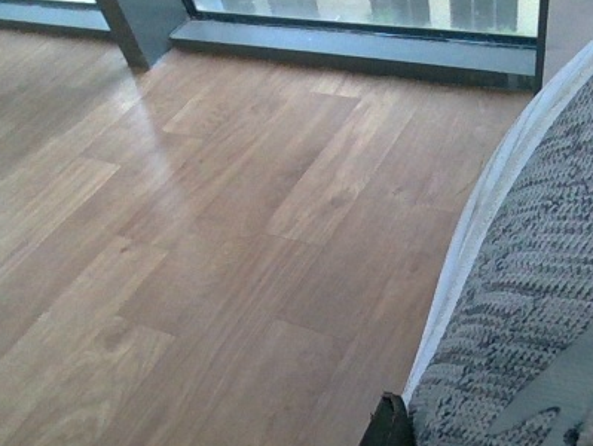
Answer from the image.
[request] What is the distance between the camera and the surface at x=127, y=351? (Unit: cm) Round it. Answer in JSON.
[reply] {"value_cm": 83}
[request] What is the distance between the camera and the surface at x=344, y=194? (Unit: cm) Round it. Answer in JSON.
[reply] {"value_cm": 96}
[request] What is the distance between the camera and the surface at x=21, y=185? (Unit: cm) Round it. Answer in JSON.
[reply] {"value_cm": 122}
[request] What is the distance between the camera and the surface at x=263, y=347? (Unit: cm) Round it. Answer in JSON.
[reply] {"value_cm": 77}
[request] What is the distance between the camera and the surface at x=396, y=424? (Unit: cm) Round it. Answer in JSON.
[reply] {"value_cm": 8}
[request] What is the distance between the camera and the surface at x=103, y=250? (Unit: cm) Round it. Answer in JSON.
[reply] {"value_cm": 101}
